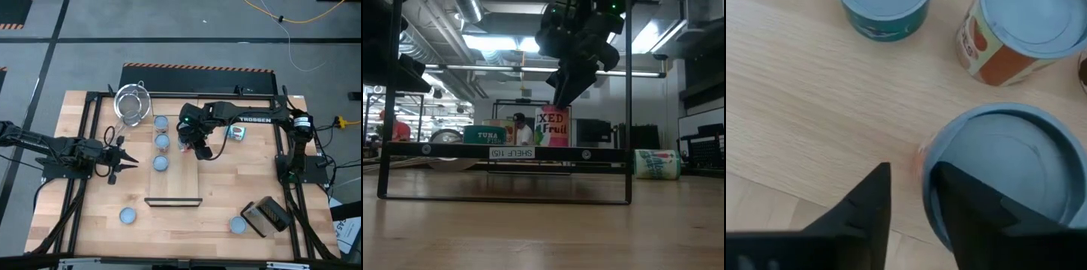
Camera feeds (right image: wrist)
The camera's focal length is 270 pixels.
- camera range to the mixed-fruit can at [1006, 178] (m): 0.104
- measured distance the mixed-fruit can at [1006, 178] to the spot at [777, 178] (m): 0.152
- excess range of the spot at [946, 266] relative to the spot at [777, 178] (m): 0.042
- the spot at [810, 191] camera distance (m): 0.183
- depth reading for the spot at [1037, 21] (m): 0.148
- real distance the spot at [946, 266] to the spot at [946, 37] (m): 0.184
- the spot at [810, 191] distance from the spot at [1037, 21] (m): 0.175
